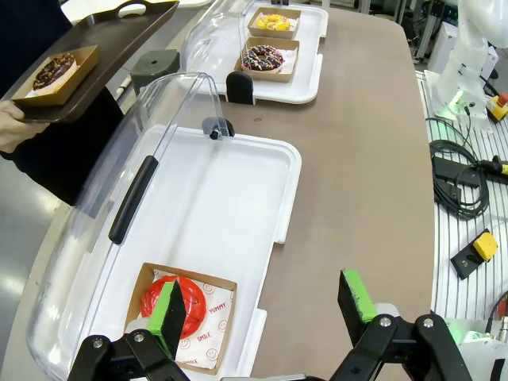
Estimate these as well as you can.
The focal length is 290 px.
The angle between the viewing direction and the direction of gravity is 29 degrees.
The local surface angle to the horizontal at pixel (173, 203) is 1 degree.
